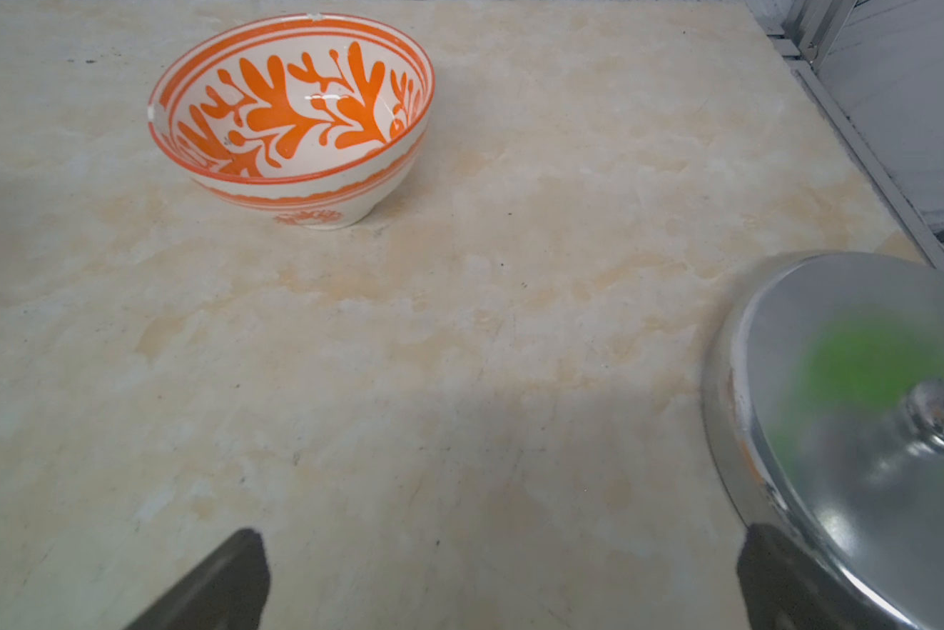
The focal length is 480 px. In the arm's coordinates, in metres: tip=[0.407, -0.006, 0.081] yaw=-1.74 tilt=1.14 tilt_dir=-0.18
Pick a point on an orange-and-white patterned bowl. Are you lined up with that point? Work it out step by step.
Orange-and-white patterned bowl: at (288, 111)
Where the gripper would land if it went straight down: (502, 583)
Offset right in the picture ≈ -0.110 m
Offset up in the picture ≈ 0.178 m
Picture right, in the arm's axes = (cos(yaw), sin(yaw)) = (cos(-1.74), sin(-1.74)) = (-0.168, -0.986)
Picture up, in the arm's axes = (-sin(yaw), cos(yaw)) = (0.986, -0.168)
Move = offset right * picture right + offset up * picture up = -0.110 * (-0.168, -0.986) + 0.178 * (0.986, -0.168) = (0.194, 0.079) m
Target = tip + move = (0.407, -0.006) + (0.194, 0.079) = (0.601, 0.073) m
Distance to move = sqrt(0.194^2 + 0.079^2) = 0.209 m
Lined up (within 0.02 m)? 0.209 >= 0.02, so no
